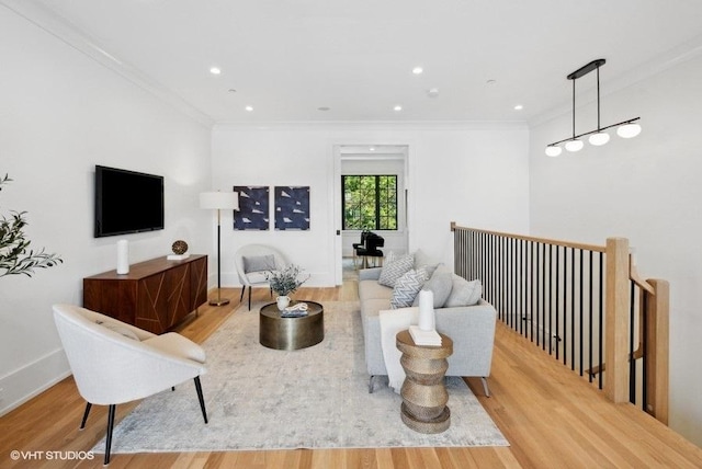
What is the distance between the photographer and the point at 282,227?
6.08 metres

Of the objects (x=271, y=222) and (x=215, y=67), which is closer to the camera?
(x=215, y=67)

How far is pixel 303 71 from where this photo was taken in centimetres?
382

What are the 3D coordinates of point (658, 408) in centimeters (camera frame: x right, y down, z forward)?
(212, 120, 243)

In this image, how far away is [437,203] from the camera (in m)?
6.11

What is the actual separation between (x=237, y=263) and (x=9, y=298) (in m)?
2.59

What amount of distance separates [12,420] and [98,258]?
1.41 metres

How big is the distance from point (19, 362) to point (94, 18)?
2.65m

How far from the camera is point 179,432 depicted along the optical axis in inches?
83.5

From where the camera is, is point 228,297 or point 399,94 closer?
point 399,94

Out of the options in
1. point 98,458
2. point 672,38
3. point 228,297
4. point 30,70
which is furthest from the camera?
point 228,297

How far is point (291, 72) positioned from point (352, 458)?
361 centimetres

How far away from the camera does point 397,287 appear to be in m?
2.93

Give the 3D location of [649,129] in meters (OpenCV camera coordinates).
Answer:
(3.17, -1.11, 3.74)

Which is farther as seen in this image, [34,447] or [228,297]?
[228,297]

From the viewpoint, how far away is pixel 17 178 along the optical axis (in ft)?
8.11

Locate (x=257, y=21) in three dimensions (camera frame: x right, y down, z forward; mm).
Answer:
(-758, -1725, 2852)

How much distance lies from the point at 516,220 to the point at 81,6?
617 cm

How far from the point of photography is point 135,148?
386 cm

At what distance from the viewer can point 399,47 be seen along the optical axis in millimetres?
3277

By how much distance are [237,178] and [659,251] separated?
19.0ft

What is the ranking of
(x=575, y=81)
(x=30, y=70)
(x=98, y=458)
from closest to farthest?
(x=98, y=458)
(x=30, y=70)
(x=575, y=81)

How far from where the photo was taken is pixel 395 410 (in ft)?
7.74
